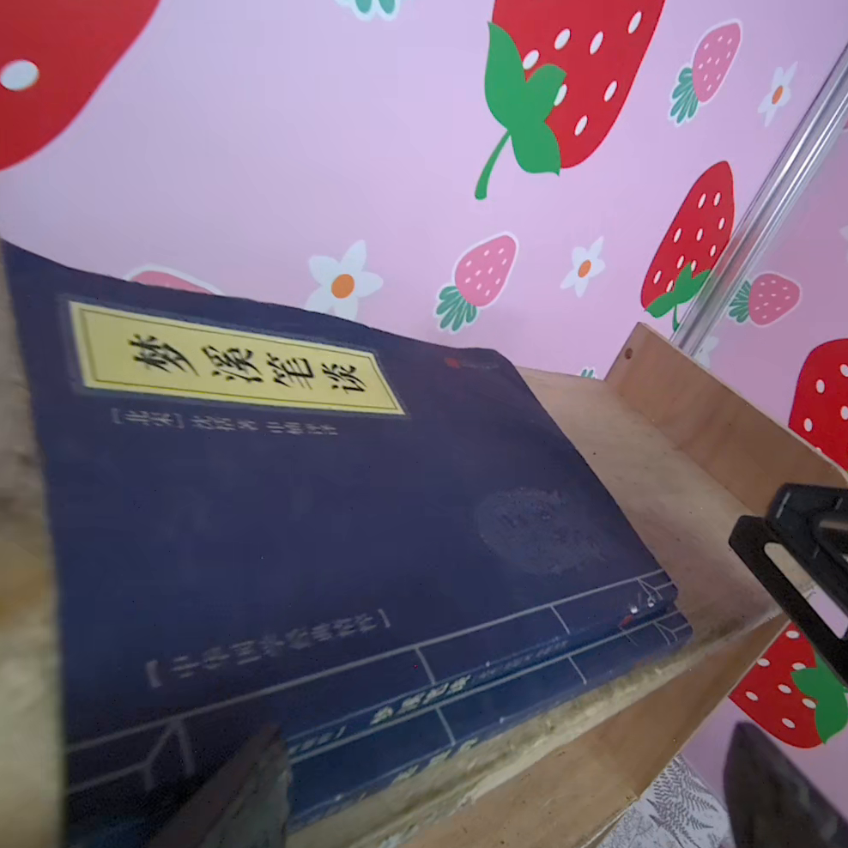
Operator: In this wrist camera shot, should the yellow label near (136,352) be moved to the right or to the left to line up with the gripper?
A. right
B. left
Robot: A.
Operator: quick one: does the navy book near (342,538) move right or left to get to the yellow label?
A. left
B. right
Robot: A.
Operator: Will the fingertips stop short of the navy book if the gripper is pushed forward 100 mm?
A. No
B. Yes
Robot: A.
Operator: Would 170 mm of travel straight ahead put the fingertips short of the yellow label?
A. Yes
B. No
Robot: B.
Operator: Going by the picture alone, is the navy book up or down from the yellow label? Select one.
A. up
B. down
Robot: B.
